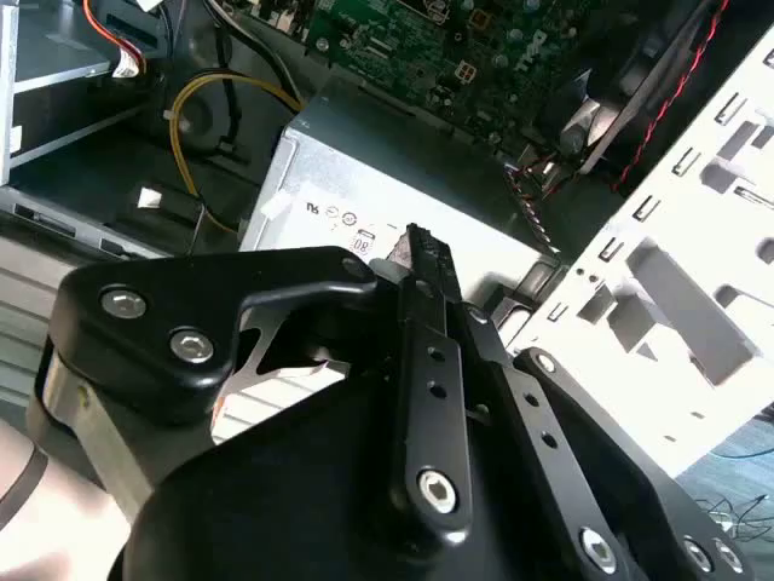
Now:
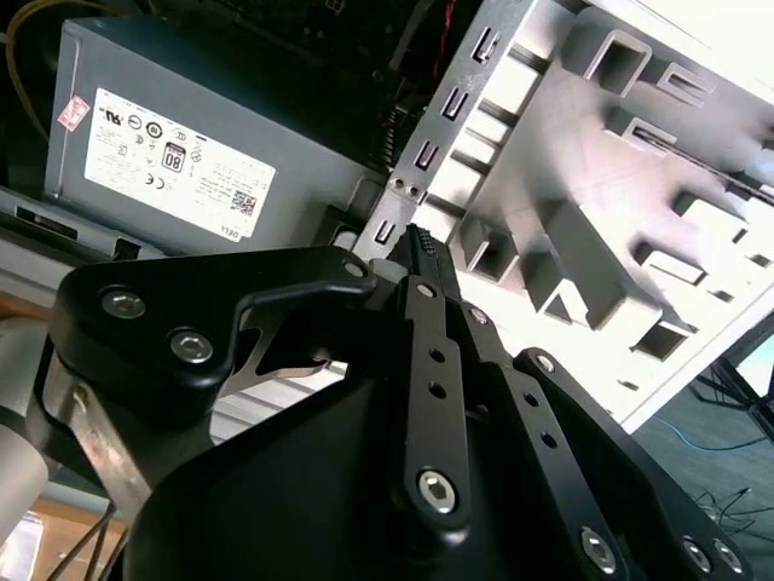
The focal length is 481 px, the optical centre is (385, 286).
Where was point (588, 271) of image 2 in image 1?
[697, 325]
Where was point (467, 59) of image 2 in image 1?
[665, 172]
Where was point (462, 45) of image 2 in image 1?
[663, 161]
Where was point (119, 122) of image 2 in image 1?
[317, 212]
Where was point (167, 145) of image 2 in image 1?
[358, 232]
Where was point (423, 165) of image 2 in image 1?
[606, 257]
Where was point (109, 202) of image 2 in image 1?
hidden
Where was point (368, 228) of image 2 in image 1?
[543, 308]
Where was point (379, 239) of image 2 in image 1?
[550, 317]
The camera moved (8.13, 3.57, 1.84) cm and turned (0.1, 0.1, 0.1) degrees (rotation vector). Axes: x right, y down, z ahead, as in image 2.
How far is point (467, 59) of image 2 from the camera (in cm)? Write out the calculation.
Same point in image 1: (665, 172)
Lens distortion: small
With the camera's turn undone = (665, 172) rotated by (-0.1, -0.1, -0.1) degrees = (664, 173)
Shift in x = 664 − 467 = 197 px
Pixels from centre = 664 − 385 = 279 px
Depth = (focal length × move right − pixels from centre × move ahead) / shift = (481 × 8.13 − 279 × 1.84) / 197 = (3910.53 − 513.36) / 197 = 3397.17 / 197 = 17.2 cm
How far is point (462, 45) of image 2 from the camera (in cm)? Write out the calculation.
Same point in image 1: (663, 161)
Lens distortion: small
With the camera's turn undone = (663, 161) rotated by (-0.1, -0.1, -0.1) degrees = (662, 162)
Shift in x = 662 − 462 = 200 px
Pixels from centre = 662 − 385 = 277 px
Depth = (focal length × move right − pixels from centre × move ahead) / shift = (481 × 8.13 − 277 × 1.84) / 200 = (3910.53 − 509.68) / 200 = 3400.85 / 200 = 17.0 cm
